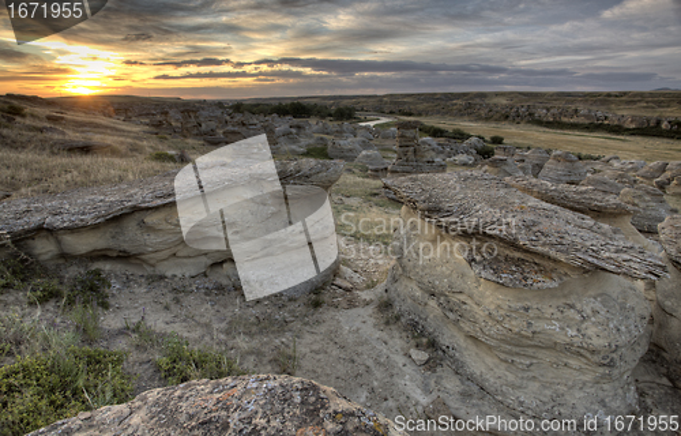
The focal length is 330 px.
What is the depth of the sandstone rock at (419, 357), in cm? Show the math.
Edges: (409, 356), (430, 356)
Actual span ≈ 27.8 cm
Apparent span = 430 - 409 = 21 px
Depth = focal length · actual span / apparent span = 330 · 27.8 / 21 = 436.9 cm
